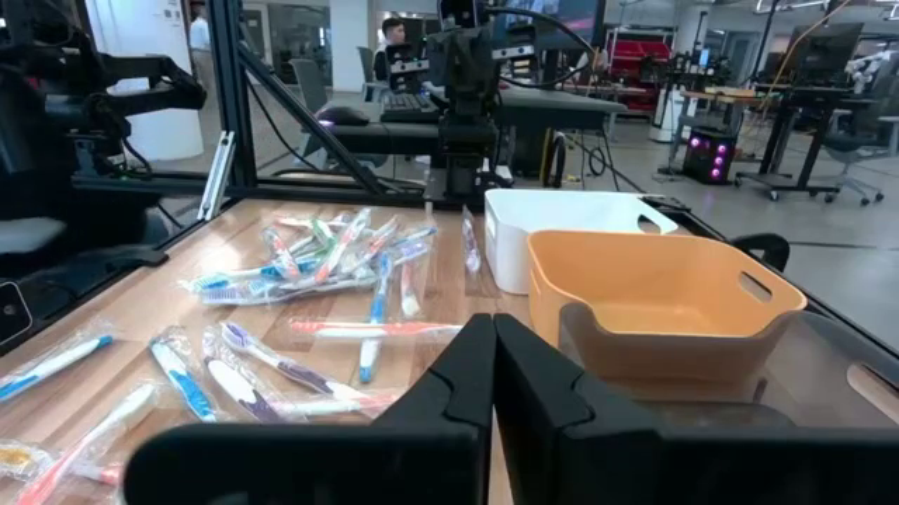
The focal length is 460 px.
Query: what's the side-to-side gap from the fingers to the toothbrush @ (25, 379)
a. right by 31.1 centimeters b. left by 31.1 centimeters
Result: b
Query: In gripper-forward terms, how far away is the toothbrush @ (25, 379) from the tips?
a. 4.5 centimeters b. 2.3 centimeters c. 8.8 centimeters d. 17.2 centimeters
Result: d
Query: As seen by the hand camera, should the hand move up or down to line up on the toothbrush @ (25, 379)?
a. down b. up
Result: a
